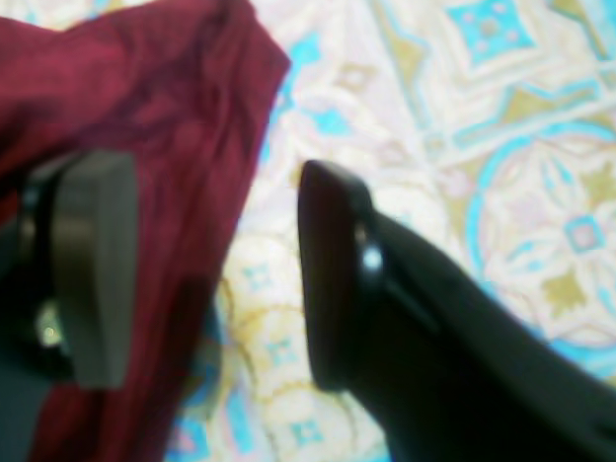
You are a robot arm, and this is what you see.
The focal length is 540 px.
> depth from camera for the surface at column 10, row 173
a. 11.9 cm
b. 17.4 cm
b
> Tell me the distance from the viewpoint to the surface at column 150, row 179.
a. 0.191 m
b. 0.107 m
a
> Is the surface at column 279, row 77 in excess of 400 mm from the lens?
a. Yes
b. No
b
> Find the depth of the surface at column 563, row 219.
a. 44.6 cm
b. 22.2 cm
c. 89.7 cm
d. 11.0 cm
b
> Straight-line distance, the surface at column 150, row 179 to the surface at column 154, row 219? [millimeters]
15 mm
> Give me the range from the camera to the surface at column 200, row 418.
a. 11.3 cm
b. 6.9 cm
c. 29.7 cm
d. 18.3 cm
d
